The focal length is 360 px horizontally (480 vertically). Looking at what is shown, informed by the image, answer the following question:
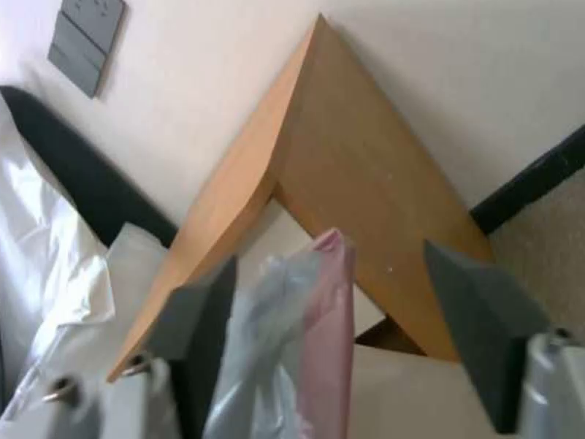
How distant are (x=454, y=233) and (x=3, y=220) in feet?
2.568

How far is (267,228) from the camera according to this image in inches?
12.54

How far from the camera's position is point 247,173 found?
1.178 ft

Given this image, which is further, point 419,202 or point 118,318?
point 118,318

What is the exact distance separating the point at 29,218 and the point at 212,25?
1.405 ft

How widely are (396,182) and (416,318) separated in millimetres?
158

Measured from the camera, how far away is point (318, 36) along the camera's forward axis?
494mm

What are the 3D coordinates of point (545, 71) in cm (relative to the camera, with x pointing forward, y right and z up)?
(53.4, 38.8, 17.1)

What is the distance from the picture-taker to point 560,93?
0.546m

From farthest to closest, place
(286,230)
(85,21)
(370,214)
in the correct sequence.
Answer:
1. (85,21)
2. (370,214)
3. (286,230)

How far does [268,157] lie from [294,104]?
7.8 centimetres

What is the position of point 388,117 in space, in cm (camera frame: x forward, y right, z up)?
(55.8, 15.0, 12.0)

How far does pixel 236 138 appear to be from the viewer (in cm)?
65.1

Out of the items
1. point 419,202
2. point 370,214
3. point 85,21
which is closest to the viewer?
point 370,214

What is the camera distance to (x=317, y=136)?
14.83 inches

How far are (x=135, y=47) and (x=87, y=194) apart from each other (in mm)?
260

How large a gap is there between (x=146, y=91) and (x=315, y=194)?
47.7 cm

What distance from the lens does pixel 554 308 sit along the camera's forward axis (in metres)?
0.521

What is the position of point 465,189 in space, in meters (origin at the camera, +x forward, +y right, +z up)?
(0.660, 0.327, 0.043)

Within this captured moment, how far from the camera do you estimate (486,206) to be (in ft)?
2.183

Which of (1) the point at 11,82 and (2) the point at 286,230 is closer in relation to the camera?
(2) the point at 286,230

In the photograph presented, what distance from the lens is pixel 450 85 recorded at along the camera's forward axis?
56.8 cm

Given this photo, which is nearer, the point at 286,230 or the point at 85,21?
the point at 286,230
